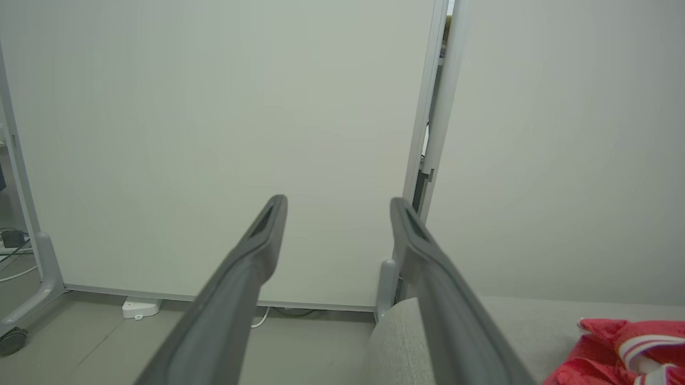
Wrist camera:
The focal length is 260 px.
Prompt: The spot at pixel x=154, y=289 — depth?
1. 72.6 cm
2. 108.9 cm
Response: 1

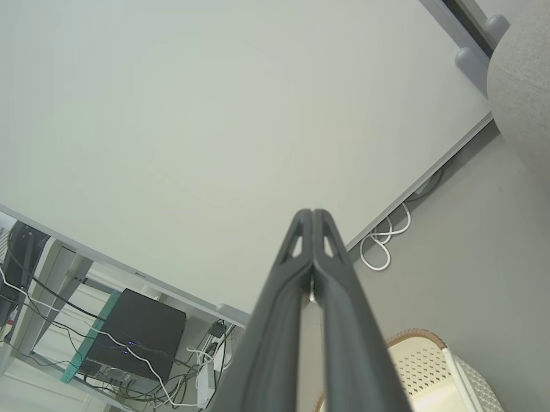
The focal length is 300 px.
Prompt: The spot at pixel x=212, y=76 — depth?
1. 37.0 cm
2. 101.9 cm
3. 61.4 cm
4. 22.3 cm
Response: 3

